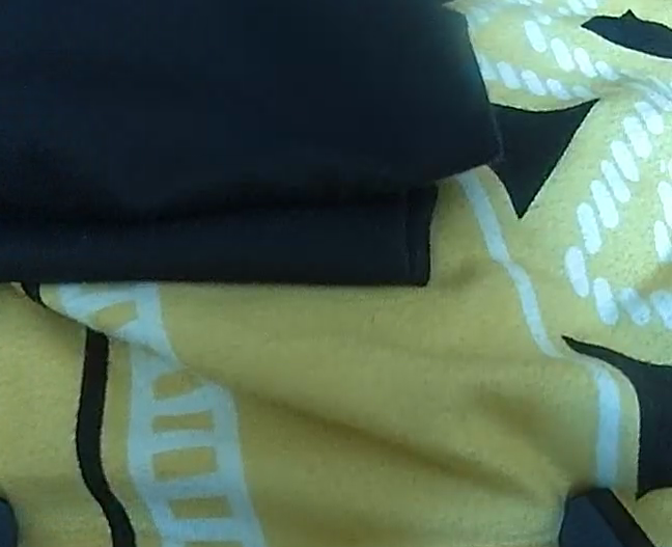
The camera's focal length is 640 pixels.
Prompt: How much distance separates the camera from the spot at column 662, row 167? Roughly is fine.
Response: Approx. 13 cm

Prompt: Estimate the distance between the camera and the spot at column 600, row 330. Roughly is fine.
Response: Approx. 12 cm

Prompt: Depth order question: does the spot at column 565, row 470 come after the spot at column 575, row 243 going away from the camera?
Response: No

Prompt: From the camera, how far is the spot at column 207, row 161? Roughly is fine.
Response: Approx. 11 cm

